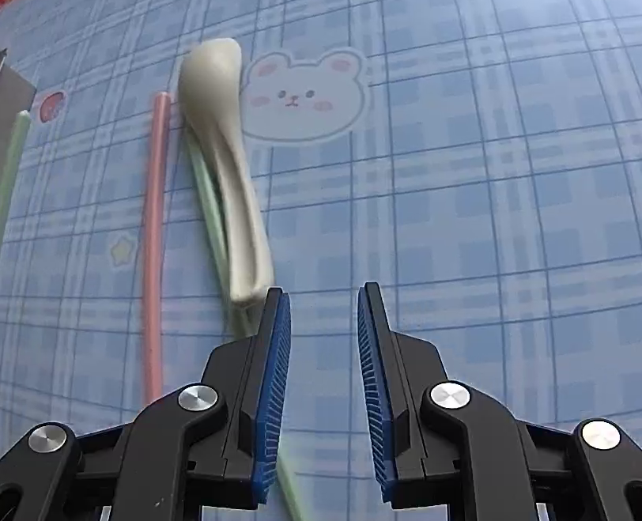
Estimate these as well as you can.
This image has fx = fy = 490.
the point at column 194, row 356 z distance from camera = 189 mm
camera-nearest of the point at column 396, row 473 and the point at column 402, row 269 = The point at column 396, row 473
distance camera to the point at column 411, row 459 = 73 mm
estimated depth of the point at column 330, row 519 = 152 mm
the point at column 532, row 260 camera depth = 152 mm
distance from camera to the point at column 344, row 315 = 171 mm
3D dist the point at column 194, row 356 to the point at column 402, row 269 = 88 mm
